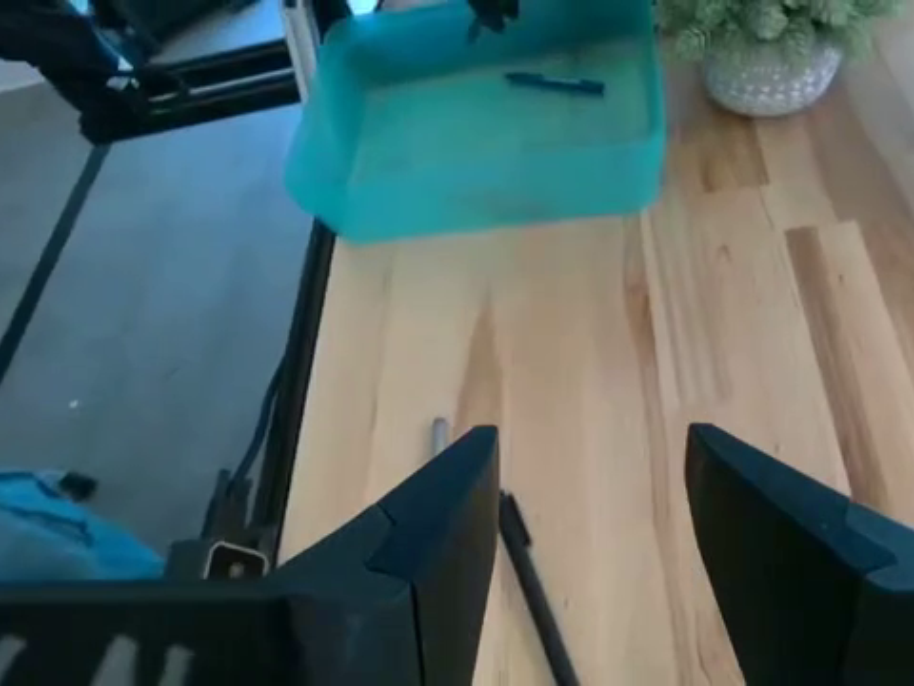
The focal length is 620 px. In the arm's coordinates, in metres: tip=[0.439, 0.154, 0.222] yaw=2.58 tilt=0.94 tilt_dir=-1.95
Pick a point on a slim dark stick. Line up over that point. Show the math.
Slim dark stick: at (515, 534)
Where the gripper would land: (671, 626)
Error right in the image ≈ -0.076 m
Error up in the image ≈ 0.046 m
Image right, in the arm's axes = (cos(yaw), sin(yaw)) = (cos(2.58), sin(2.58)) = (-0.846, 0.533)
Image up, in the arm's axes = (-sin(yaw), cos(yaw)) = (-0.533, -0.846)
Move = error right · image right + error up · image up = -0.076 · (-0.846, 0.533) + 0.046 · (-0.533, -0.846) = (0.040, -0.079) m
New position = tip + move = (0.439, 0.154) + (0.040, -0.079) = (0.479, 0.075) m
Length of the move = √(0.040² + (-0.079)²) = 0.089 m
Already lined up (within 0.02 m)? 0.089 ≥ 0.02, so no
